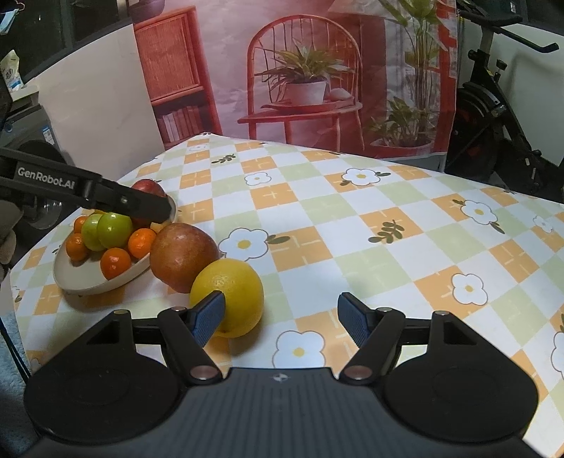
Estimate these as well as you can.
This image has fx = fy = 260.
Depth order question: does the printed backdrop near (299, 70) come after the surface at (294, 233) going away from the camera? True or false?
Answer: true
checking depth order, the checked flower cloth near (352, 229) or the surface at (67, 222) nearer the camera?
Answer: checked flower cloth near (352, 229)
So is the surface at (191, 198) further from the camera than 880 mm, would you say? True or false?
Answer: false
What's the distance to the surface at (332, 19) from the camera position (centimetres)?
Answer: 64.7
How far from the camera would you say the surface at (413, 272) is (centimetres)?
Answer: 21.9
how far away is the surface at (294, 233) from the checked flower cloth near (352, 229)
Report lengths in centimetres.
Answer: 6.3
